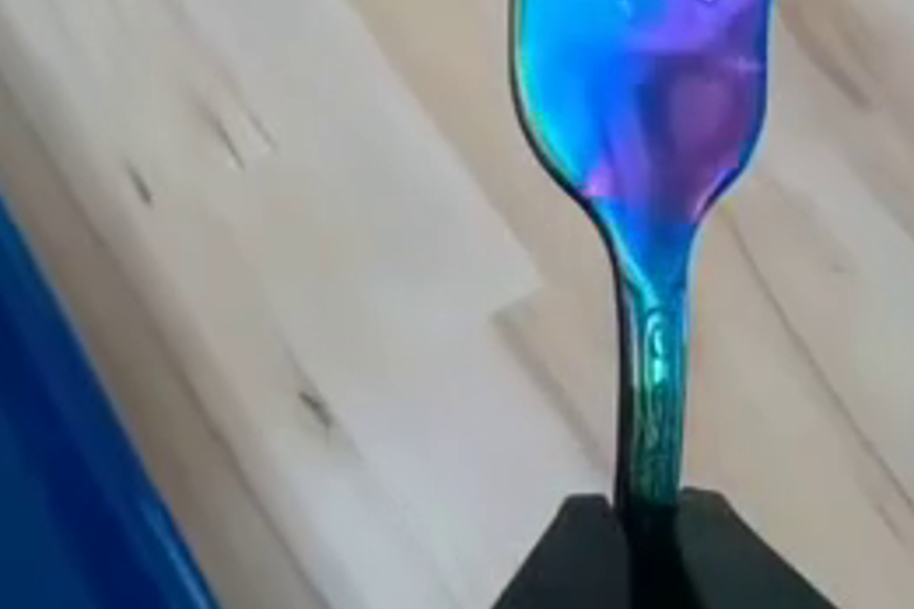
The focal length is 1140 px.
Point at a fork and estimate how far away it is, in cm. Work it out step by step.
Pixel: (639, 54)
Edge pixels: (518, 92), (759, 132)
Size in the image = √((759 − 518)² + (132 − 92)²) = 244 px
Physical size ≈ 2.3 cm
Distance from the camera = focal length × physical size ÷ size in the image = 1140 × 2.3 ÷ 244 = 10.7 cm
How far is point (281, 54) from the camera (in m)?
0.330
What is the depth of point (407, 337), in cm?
30.3
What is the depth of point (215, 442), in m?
0.282
